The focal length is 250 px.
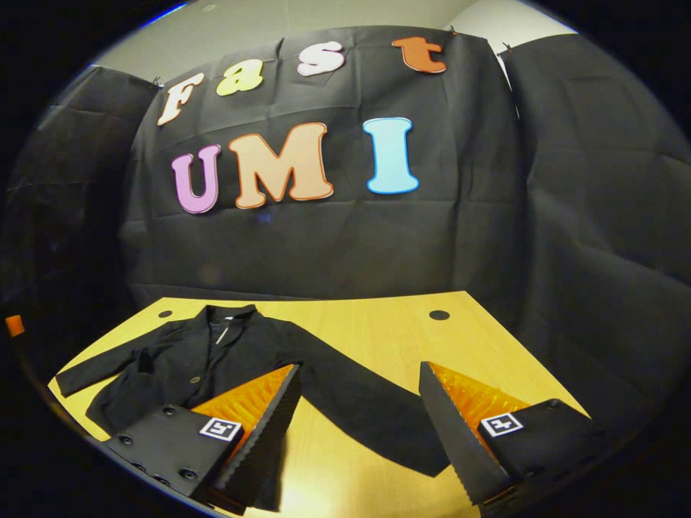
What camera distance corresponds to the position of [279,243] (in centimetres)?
84.2

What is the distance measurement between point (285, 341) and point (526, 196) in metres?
0.91

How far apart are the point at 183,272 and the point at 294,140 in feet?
2.43

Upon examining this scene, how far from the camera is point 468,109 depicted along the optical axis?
2.133ft

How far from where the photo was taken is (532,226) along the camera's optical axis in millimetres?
682

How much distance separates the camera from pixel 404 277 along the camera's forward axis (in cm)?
78.7

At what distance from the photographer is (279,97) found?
73.1cm

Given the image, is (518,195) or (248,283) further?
(248,283)

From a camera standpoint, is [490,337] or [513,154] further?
[513,154]

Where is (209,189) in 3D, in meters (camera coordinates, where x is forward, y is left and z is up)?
(0.824, 0.520, 0.315)

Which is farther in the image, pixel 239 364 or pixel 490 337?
pixel 490 337

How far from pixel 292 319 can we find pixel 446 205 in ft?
1.96

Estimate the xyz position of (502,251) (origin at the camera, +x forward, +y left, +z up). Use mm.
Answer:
(729, -533, 39)

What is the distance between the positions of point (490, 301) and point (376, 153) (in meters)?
0.69

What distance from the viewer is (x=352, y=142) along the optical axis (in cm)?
74.5

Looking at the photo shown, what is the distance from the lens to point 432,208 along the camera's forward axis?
738 millimetres

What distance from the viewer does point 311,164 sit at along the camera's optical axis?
77.9 centimetres

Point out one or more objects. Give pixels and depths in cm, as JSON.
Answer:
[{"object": "long sleeve", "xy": [366, 413], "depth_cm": 28.6}]
